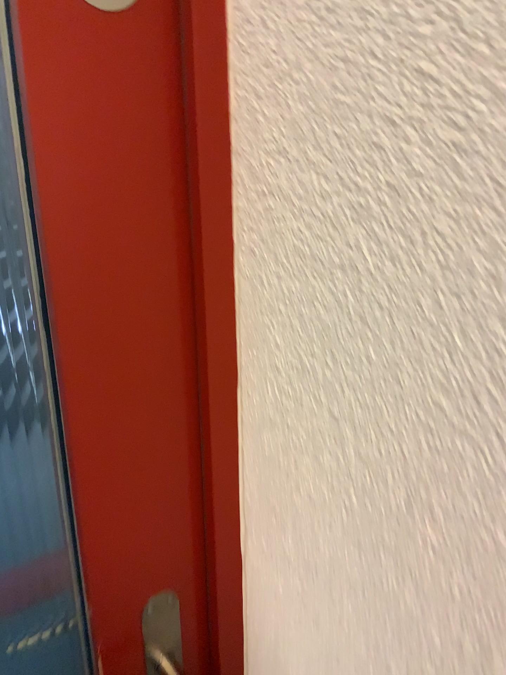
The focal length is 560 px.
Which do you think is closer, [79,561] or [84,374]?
[84,374]

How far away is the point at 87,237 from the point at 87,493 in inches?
8.2

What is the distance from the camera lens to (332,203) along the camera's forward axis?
35 cm

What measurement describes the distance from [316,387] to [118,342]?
0.52 ft

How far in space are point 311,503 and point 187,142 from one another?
0.29 metres

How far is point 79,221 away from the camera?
1.34 ft

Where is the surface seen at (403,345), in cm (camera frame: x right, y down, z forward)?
(9, 1, 32)

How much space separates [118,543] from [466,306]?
14.5 inches

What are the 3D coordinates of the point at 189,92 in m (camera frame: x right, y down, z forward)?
(-0.05, -0.17, 0.41)

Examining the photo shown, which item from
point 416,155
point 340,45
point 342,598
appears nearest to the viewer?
point 416,155

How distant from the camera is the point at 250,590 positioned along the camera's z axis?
0.52 meters

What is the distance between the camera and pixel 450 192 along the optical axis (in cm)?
28

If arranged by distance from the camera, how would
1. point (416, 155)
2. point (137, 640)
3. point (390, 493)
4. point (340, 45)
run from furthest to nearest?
point (137, 640) > point (390, 493) > point (340, 45) > point (416, 155)

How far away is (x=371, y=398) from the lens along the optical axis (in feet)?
1.16

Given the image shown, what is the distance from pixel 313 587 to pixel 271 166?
1.06 feet

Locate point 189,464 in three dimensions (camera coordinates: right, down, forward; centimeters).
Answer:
(-6, 12, 52)

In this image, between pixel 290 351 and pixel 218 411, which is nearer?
pixel 290 351

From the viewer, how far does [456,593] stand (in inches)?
12.5

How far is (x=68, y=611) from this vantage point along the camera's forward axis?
0.57m

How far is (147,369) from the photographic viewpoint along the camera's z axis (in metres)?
0.46

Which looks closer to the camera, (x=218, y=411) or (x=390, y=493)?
(x=390, y=493)

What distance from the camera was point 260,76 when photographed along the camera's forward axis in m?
0.39

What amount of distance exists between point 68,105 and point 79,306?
14 cm
